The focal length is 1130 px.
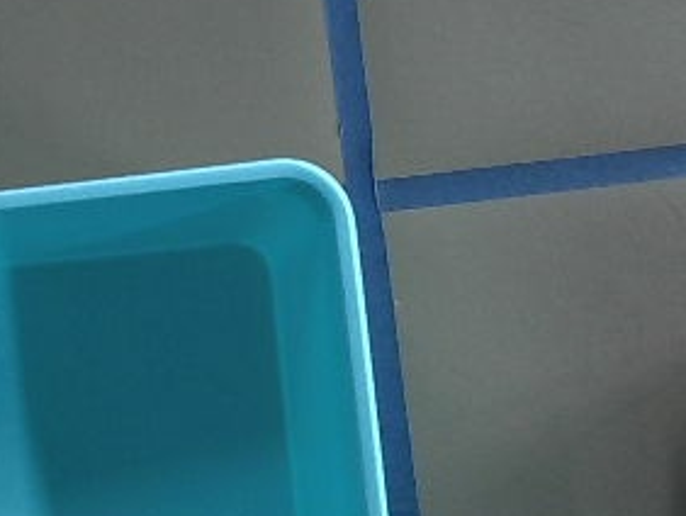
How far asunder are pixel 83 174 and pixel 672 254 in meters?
0.180

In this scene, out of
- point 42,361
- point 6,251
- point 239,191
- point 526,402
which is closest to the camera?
point 239,191

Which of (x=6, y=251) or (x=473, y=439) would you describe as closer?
(x=6, y=251)

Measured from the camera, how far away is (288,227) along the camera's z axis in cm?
29.3

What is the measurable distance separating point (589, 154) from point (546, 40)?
0.037 m

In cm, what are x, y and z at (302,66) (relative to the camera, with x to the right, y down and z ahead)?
(-1.2, -5.8, 34.7)

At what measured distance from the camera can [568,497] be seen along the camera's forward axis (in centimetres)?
35.2

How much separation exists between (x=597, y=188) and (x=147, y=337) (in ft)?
0.471

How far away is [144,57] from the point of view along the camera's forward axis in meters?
0.341

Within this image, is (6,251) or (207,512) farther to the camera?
(207,512)

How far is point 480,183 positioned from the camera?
0.354 m

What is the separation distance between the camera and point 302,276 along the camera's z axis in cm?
29.9

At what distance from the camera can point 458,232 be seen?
0.352 m

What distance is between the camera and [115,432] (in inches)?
13.05

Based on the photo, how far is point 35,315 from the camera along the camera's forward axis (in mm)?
330

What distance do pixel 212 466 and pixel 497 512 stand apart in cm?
8.7

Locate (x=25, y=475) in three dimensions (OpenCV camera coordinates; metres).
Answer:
(-0.094, 0.065, 0.327)

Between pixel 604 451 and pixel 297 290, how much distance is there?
111mm

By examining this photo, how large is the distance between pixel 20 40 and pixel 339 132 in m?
0.101

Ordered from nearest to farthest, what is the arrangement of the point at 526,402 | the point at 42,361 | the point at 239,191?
the point at 239,191
the point at 42,361
the point at 526,402

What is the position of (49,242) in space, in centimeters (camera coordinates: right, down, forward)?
(-7.8, -0.4, 29.6)

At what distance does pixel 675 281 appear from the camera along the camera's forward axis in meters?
0.360
